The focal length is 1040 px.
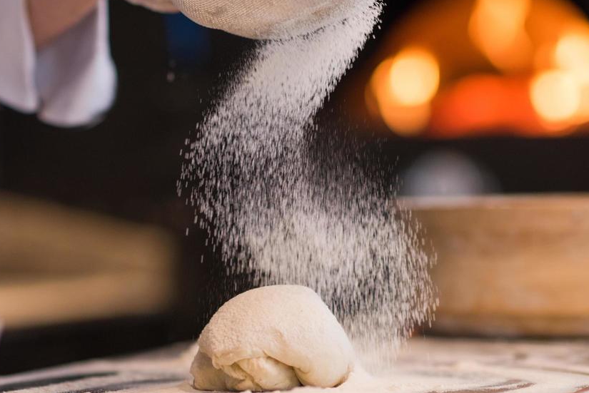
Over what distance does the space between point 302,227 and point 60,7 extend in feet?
1.50

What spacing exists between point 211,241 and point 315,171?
0.13 m

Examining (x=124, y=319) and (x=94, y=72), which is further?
(x=124, y=319)

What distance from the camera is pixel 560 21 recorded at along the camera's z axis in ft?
11.4

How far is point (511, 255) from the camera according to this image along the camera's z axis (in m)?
1.33

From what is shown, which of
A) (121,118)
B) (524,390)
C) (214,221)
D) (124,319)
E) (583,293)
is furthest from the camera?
(121,118)

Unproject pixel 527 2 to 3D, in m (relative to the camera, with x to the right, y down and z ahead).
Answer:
(0.77, -0.64, 3.53)

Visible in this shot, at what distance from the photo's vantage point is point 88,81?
138cm

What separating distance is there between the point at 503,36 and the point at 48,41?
245cm

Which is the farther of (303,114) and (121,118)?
(121,118)

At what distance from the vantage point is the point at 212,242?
3.40 feet

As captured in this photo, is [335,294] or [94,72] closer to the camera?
[335,294]

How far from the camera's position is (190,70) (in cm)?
354

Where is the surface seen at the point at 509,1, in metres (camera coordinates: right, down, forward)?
(0.71, -0.65, 3.55)

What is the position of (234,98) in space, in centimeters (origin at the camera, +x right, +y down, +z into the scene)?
(-6, -10, 104)

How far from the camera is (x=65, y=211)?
3.68m

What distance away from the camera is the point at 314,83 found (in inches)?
40.5

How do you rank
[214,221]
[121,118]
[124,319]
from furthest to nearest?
[121,118] → [124,319] → [214,221]

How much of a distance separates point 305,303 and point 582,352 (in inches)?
15.6

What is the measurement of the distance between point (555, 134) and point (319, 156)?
2.35 metres

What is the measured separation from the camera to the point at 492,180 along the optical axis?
3.30 metres

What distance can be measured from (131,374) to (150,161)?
270 cm

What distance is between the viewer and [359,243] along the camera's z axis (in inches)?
41.8
